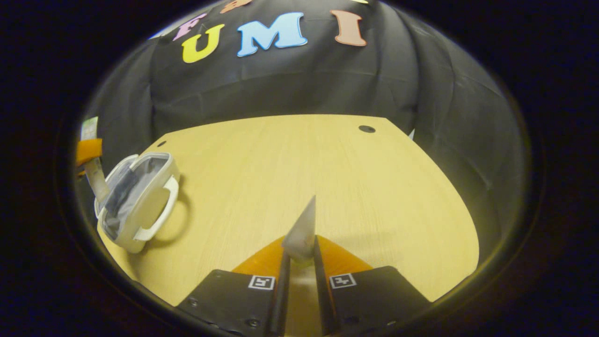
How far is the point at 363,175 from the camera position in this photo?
27.1 cm

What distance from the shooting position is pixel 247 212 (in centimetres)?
21.7

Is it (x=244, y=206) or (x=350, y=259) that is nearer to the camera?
(x=350, y=259)

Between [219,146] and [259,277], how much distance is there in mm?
431

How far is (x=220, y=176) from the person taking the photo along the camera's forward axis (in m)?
0.29

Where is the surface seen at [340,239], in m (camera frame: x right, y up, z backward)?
(0.053, -0.101, -0.175)

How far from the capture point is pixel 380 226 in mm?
183

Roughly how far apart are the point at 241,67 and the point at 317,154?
25.87 inches

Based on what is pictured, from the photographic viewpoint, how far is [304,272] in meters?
0.14

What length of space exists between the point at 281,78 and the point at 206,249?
0.74 meters

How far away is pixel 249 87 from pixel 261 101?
109 millimetres

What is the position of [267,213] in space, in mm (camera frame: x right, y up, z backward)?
(-51, -71, -215)

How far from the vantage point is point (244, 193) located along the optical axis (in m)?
0.25

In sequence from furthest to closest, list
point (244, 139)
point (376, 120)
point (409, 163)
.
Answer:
point (376, 120) → point (244, 139) → point (409, 163)

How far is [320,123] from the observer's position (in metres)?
0.49

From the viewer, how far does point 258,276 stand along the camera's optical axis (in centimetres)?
6.5

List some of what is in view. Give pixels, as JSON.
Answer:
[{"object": "suitcase", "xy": [135, 201]}]

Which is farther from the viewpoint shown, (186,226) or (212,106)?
(212,106)
